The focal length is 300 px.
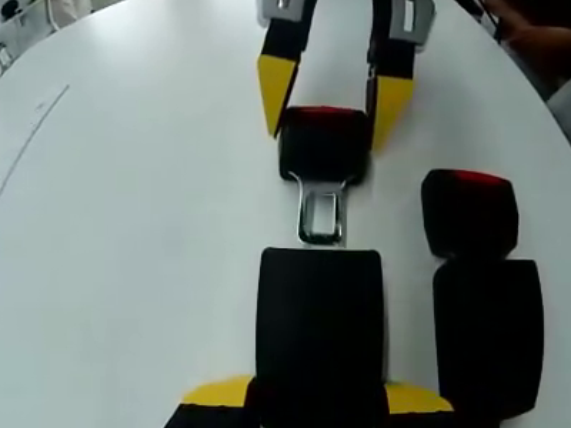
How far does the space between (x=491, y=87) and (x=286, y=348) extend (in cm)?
30.0

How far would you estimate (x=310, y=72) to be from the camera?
238 millimetres

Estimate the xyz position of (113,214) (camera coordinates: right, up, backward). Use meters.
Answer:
(-0.113, 0.001, -0.176)

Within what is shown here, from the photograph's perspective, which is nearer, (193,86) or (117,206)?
(117,206)

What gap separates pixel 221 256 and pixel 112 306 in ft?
0.236

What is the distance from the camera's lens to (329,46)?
263 mm

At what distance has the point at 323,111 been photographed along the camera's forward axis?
0.177 meters

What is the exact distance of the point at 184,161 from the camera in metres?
0.193

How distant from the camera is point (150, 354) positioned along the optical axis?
0.131 m

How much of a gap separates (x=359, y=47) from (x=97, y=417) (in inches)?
13.99

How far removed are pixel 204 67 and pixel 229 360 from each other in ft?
0.807

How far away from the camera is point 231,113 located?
215 mm

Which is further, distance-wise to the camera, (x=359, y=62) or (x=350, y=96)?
(x=359, y=62)

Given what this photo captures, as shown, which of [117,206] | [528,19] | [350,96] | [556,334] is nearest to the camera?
[556,334]

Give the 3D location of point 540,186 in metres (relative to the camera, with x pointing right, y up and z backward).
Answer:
(0.192, 0.026, -0.170)

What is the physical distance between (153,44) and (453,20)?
0.404 metres

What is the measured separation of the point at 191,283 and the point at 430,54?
0.993ft

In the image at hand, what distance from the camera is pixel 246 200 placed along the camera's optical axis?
0.570 ft

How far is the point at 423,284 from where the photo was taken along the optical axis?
0.141m

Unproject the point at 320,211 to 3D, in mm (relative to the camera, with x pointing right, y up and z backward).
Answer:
(19, 1, -166)

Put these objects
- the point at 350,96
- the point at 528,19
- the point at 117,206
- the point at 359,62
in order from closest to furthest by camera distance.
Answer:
the point at 117,206
the point at 350,96
the point at 359,62
the point at 528,19

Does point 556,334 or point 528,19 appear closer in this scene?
point 556,334

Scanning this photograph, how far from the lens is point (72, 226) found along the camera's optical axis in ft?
0.573
